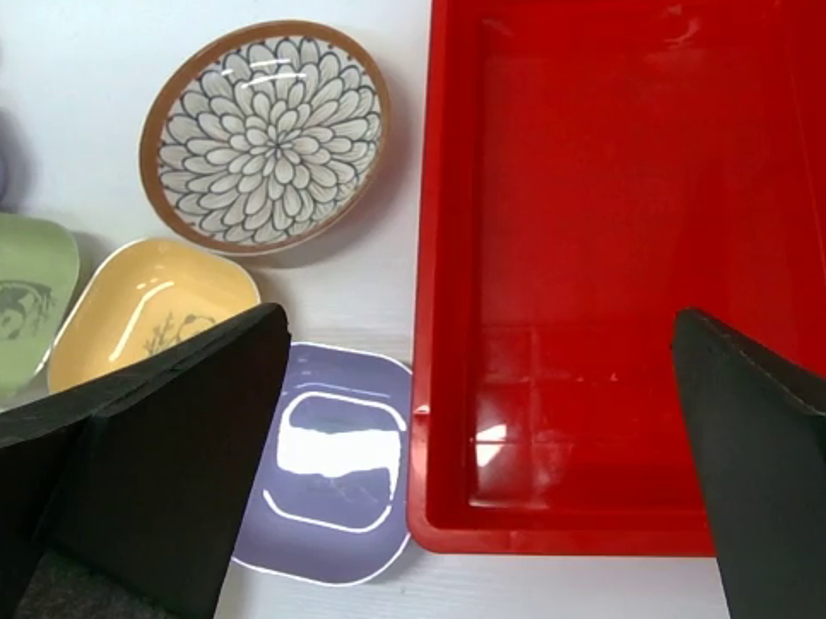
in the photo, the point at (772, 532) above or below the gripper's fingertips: Below.
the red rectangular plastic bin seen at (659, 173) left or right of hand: Right.
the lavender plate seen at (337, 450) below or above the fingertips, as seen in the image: Below.
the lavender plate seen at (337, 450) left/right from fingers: 10.9 centimetres left.
